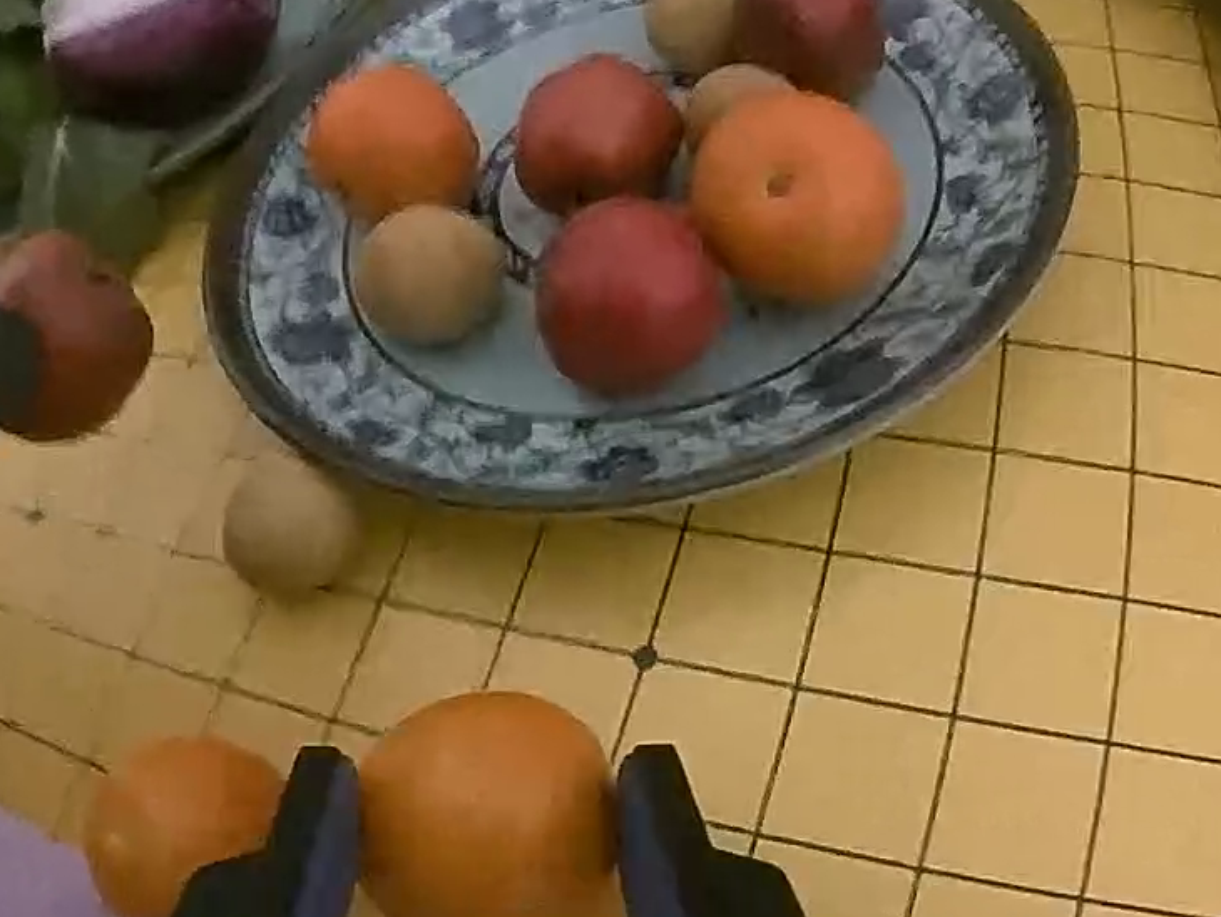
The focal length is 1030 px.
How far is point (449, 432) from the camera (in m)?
0.177
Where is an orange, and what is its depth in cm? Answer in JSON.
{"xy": [793, 191], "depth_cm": 14.7}
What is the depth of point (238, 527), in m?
0.170
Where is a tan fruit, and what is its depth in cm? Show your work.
Position in the image: (430, 266)
Opposite edges: (358, 252), (501, 299)
Size in pixels = sqrt((501 - 358)**2 + (299 - 252)**2) = 151 px
Physical size ~ 2.8 cm
Depth = focal length * physical size / size in pixels = 1030 * 2.8 / 151 = 19.1 cm
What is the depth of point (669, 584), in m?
0.160
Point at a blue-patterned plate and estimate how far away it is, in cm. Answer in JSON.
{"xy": [970, 101], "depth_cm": 17.6}
